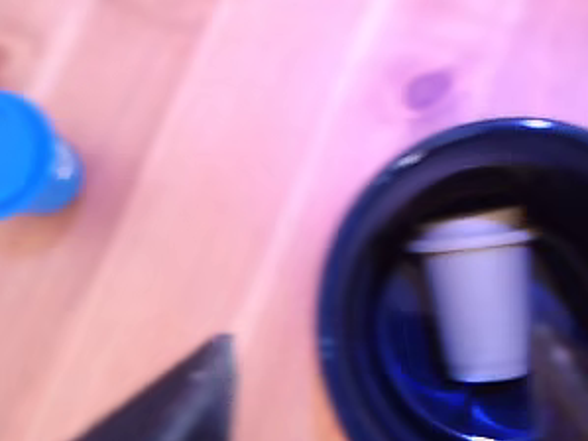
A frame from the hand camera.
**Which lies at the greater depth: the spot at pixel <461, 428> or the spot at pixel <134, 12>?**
The spot at pixel <134, 12>

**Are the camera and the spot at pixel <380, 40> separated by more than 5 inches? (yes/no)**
Yes

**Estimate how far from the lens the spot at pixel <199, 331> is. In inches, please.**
About 10.9 inches

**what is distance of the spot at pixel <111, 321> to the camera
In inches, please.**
About 11.1 inches

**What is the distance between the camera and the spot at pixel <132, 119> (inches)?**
About 11.3 inches

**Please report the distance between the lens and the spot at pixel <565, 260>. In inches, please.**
About 10.1 inches

